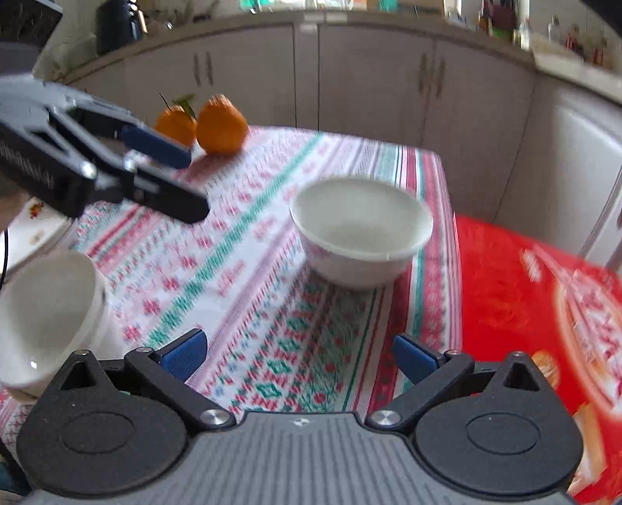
The depth offset of point [496, 293] relative to point [401, 355] is 108 millimeters.
The additional distance from the camera to point [297, 126], beyond point [509, 121], is 286 millimeters.
From the camera's viewpoint, the closer of point [437, 285] and point [273, 78] is point [437, 285].
The range from the camera to point [344, 324] is 203 millimeters.
From point [297, 126] to point [273, 78] it is 210 millimeters.
